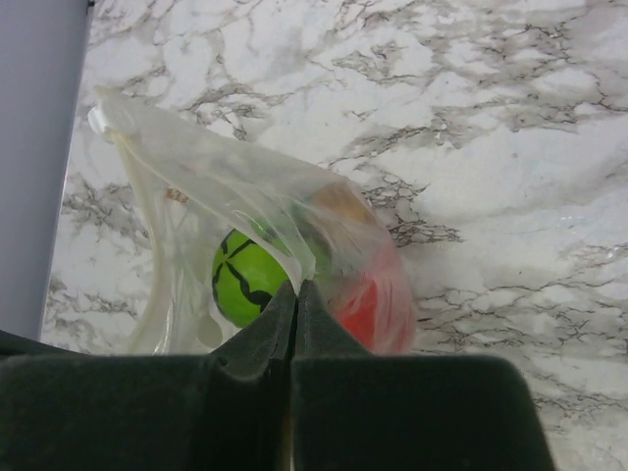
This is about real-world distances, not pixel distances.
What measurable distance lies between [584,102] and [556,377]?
0.216 m

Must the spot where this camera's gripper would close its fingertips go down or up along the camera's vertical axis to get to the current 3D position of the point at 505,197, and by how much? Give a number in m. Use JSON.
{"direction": "up", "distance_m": 0.053}

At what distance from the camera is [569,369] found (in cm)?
29.3

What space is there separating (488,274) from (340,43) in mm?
266

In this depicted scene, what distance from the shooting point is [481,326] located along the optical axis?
1.050ft

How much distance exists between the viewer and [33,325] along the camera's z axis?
58.4 cm

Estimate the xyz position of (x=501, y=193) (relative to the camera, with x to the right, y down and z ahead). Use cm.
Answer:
(15.5, -3.7, 32.0)

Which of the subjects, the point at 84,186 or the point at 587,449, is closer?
the point at 587,449

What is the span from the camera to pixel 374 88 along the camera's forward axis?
14.63 inches

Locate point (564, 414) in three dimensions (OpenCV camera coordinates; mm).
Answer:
(190, 136, 292)

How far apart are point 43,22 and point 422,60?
554mm

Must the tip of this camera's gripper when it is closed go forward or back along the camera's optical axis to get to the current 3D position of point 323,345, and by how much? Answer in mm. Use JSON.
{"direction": "back", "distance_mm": 65}

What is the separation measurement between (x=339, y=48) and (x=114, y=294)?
407 millimetres

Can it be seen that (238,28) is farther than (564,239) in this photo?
Yes

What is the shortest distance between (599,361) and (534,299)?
61 mm

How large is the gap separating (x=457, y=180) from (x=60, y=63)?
61.0 centimetres

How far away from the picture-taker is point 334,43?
1.287 feet

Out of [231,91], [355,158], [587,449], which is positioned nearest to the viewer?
[587,449]

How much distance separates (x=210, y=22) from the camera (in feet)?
1.516

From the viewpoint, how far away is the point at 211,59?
18.01 inches

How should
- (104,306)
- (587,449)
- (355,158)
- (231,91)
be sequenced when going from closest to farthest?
1. (587,449)
2. (355,158)
3. (231,91)
4. (104,306)

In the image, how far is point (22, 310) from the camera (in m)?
0.574

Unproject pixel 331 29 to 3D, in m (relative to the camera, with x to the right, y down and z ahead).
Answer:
(0.015, -0.214, 0.395)

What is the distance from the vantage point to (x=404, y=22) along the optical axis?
1.192 feet

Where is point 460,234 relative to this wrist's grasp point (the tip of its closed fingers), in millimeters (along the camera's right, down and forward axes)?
(130, -23, 182)

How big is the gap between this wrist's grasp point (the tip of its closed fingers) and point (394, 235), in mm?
221
